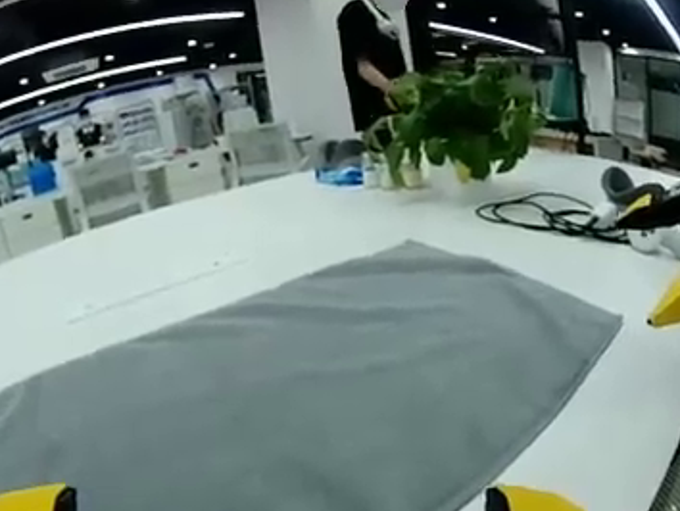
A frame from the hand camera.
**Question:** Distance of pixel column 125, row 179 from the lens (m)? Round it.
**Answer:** About 2.50 meters

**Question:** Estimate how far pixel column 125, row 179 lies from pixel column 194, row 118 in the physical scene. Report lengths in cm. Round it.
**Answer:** About 115 centimeters

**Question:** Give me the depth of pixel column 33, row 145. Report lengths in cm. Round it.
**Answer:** About 429 centimeters

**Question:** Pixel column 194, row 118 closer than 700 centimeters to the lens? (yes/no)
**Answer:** Yes

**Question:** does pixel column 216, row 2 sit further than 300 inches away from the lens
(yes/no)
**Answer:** No

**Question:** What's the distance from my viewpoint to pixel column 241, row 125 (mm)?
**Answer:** About 3339 millimeters

